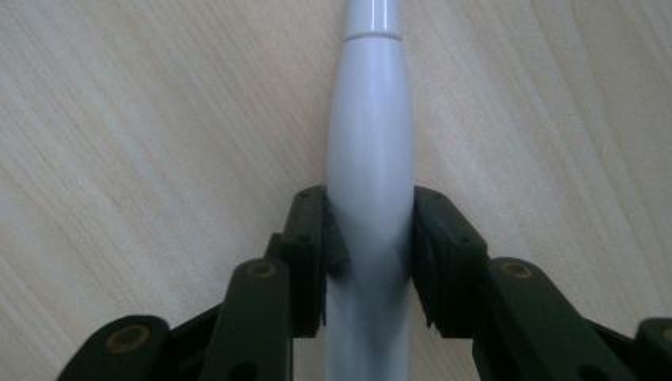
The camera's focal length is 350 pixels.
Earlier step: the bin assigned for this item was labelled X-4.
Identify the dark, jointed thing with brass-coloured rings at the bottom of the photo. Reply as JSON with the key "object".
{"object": "robot gripper"}

What's the depth of the spot at (x=78, y=294) in this frame in m? Answer in a sentence.
The camera is 0.120 m from the spot at (x=78, y=294).

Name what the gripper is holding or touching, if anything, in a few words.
a smooth white cylindrical object

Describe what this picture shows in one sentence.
A black two-fingered gripper is closed around a smooth, pale, tapered object above a light wood-grain surface.

Which is nearest the camera out of the spot at (x=634, y=99) and the spot at (x=238, y=351)? Tell me briefly.
The spot at (x=238, y=351), by the look of it.

Now determine: the spot at (x=241, y=237) or the spot at (x=373, y=177), which is farther from the camera? Answer in a sentence.
That would be the spot at (x=241, y=237).

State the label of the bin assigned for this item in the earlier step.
X-4

